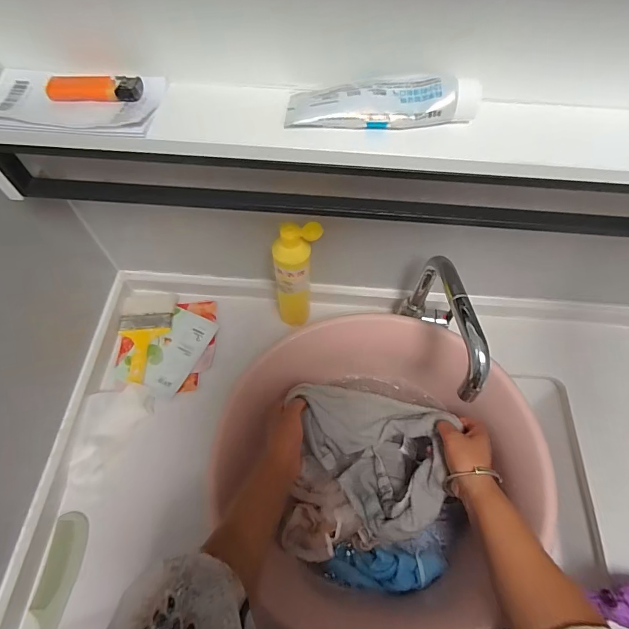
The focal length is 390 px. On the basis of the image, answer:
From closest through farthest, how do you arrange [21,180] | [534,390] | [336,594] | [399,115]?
[399,115] → [21,180] → [336,594] → [534,390]

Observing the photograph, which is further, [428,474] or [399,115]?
[428,474]

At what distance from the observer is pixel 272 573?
1.692ft

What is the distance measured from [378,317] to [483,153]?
0.272 meters

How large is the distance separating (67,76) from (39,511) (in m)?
0.534

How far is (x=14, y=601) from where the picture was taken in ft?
1.601

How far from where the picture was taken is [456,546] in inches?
22.31

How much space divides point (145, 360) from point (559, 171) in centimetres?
62.7

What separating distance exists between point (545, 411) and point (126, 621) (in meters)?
0.730

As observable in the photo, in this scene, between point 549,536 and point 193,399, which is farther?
point 193,399

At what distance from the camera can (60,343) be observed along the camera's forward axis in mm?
608

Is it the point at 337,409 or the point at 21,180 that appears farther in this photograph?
the point at 337,409

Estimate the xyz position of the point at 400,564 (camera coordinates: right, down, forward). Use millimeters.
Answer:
(117, 341, 538)

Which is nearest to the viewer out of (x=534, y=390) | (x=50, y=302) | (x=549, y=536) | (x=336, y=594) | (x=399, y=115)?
(x=399, y=115)

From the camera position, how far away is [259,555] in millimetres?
420

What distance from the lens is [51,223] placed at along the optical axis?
1.824 feet

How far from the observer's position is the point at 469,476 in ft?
1.527

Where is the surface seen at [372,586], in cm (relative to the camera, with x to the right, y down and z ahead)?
(8.0, 37.4, 54.2)

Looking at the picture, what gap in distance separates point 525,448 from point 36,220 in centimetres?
71.1

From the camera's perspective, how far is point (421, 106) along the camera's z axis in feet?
1.113

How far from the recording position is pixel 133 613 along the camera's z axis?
35.3 cm

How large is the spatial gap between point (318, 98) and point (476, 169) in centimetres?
15.3

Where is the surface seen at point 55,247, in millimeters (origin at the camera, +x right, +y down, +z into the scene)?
(-377, -97, 574)
